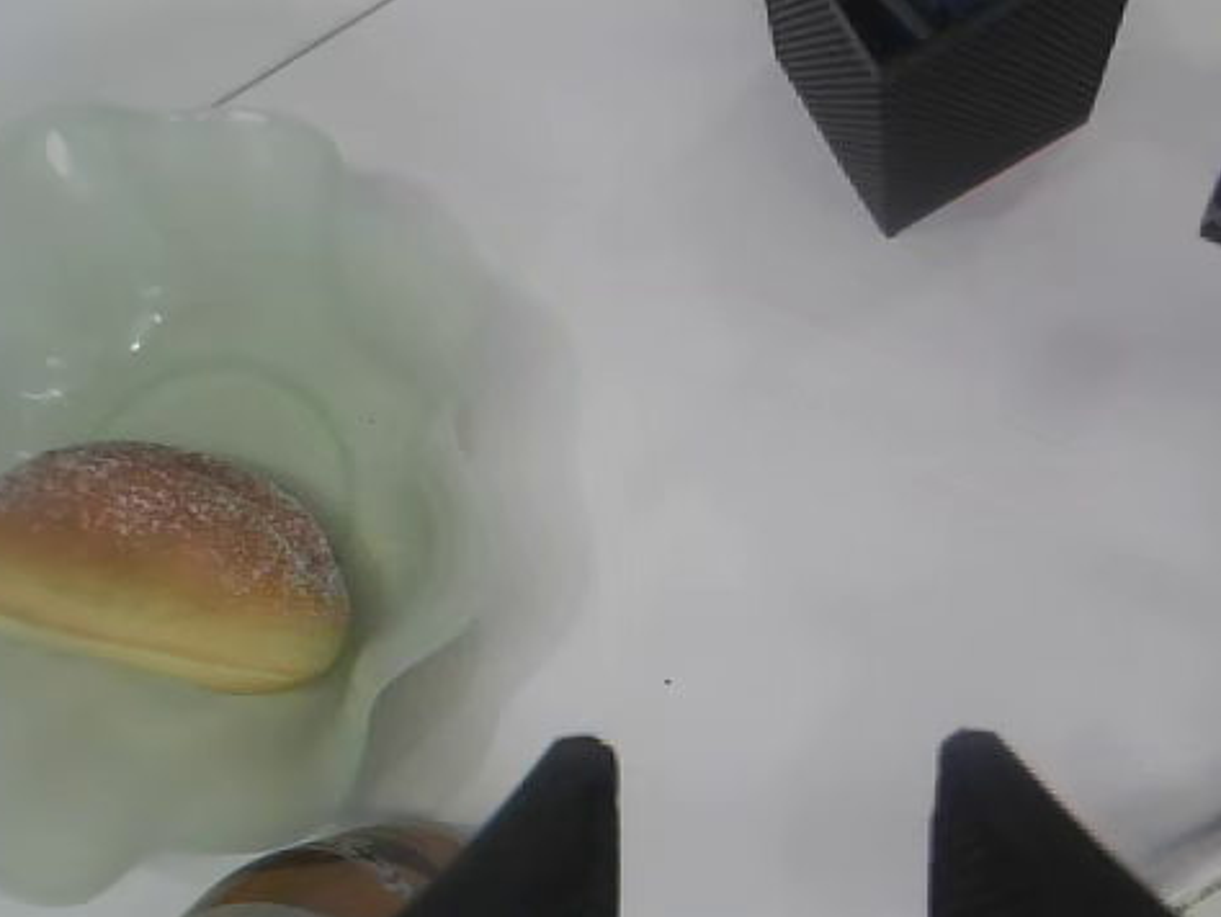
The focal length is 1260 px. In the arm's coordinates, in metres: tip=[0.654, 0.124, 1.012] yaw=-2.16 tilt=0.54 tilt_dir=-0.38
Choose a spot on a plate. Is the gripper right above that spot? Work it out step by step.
Plate: pixel (189, 282)
Where the gripper would land: (868, 741)
Error right in the image ≈ -0.208 m
Error up in the image ≈ 0.138 m
Image right, in the arm's axes = (cos(yaw), sin(yaw)) = (cos(-2.16), sin(-2.16)) = (-0.556, -0.831)
Image up, in the arm's axes = (-sin(yaw), cos(yaw)) = (0.831, -0.556)
Move = error right · image right + error up · image up = -0.208 · (-0.556, -0.831) + 0.138 · (0.831, -0.556) = (0.230, 0.096) m
Target = tip + move = (0.654, 0.124) + (0.230, 0.096) = (0.884, 0.220) m
Distance to move = √(0.230² + 0.096²) = 0.249 m
Lined up (within 0.02 m)? 0.249 ≥ 0.02, so no
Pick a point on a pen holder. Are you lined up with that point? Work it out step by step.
Pen holder: pixel (944, 42)
Where the gripper would land: (868, 741)
Error right in the image ≈ 0.021 m
Error up in the image ≈ 0.155 m
Image right, in the arm's axes = (cos(yaw), sin(yaw)) = (cos(-2.16), sin(-2.16)) = (-0.556, -0.831)
Image up, in the arm's axes = (-sin(yaw), cos(yaw)) = (0.831, -0.556)
Move = error right · image right + error up · image up = 0.021 · (-0.556, -0.831) + 0.155 · (0.831, -0.556) = (0.117, -0.104) m
Target = tip + move = (0.654, 0.124) + (0.117, -0.104) = (0.771, 0.020) m
Distance to move = √(0.117² + (-0.104)²) = 0.157 m
Lined up (within 0.02 m)? 0.157 ≥ 0.02, so no
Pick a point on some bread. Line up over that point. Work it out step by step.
Bread: pixel (148, 557)
Where the gripper would land: (868, 741)
Error right in the image ≈ -0.184 m
Error up in the image ≈ 0.047 m
Image right, in the arm's axes = (cos(yaw), sin(yaw)) = (cos(-2.16), sin(-2.16)) = (-0.556, -0.831)
Image up, in the arm's axes = (-sin(yaw), cos(yaw)) = (0.831, -0.556)
Move = error right · image right + error up · image up = -0.184 · (-0.556, -0.831) + 0.047 · (0.831, -0.556) = (0.141, 0.127) m
Target = tip + move = (0.654, 0.124) + (0.141, 0.127) = (0.795, 0.251) m
Distance to move = √(0.141² + 0.127²) = 0.190 m
Lined up already (within 0.02 m)? 0.190 ≥ 0.02, so no
